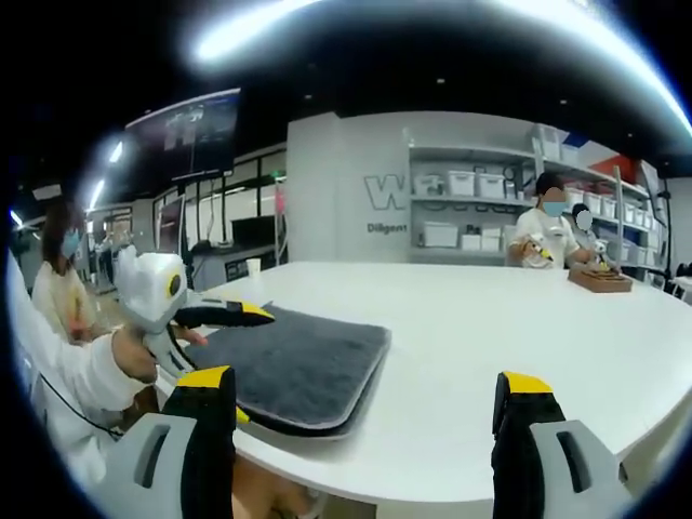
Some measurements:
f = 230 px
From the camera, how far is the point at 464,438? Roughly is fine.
Roughly 19 centimetres
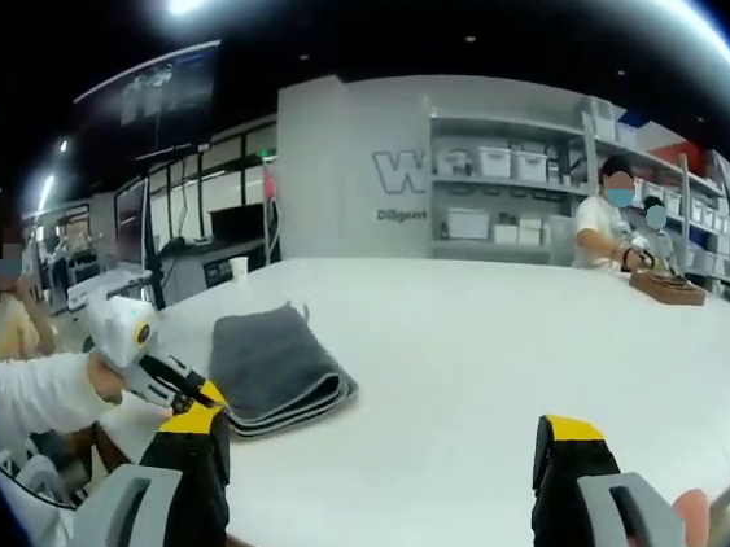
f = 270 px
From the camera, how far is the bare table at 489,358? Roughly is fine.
Roughly 40 centimetres
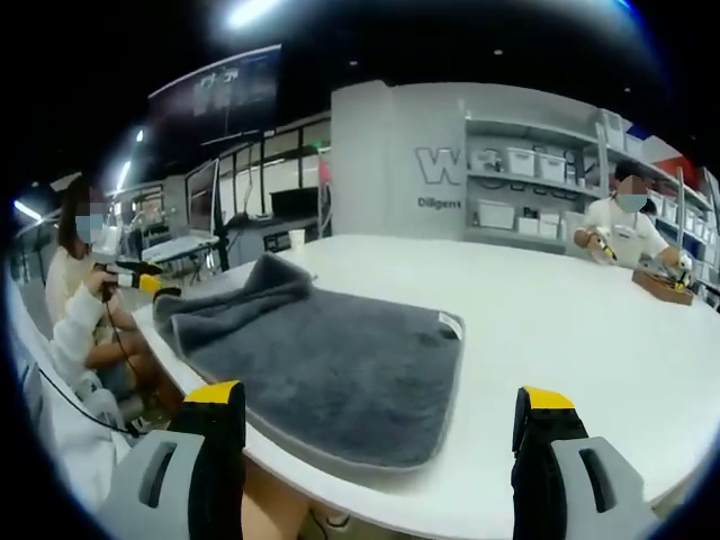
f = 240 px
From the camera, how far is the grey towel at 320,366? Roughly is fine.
Roughly 29 centimetres
